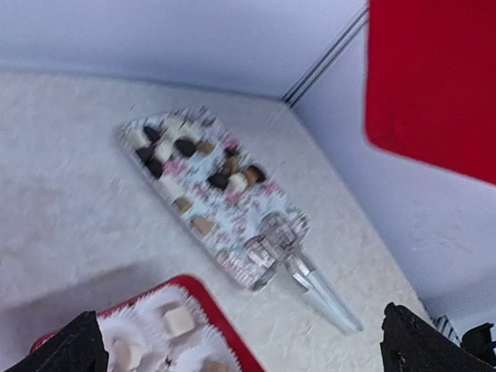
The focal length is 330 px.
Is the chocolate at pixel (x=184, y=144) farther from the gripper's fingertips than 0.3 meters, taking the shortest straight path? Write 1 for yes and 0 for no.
1

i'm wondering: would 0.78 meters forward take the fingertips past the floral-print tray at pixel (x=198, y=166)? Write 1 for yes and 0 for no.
1

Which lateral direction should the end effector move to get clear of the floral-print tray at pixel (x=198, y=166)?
Right

